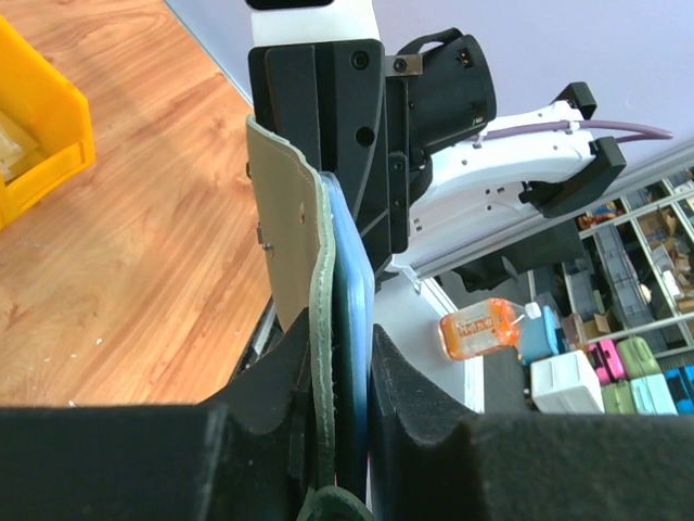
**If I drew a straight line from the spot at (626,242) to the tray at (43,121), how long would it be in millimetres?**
5462mm

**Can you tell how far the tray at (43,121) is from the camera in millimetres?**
433mm

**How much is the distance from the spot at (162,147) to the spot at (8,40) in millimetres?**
205mm

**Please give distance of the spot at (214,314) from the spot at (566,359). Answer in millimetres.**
3896mm

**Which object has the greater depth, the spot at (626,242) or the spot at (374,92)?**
the spot at (626,242)

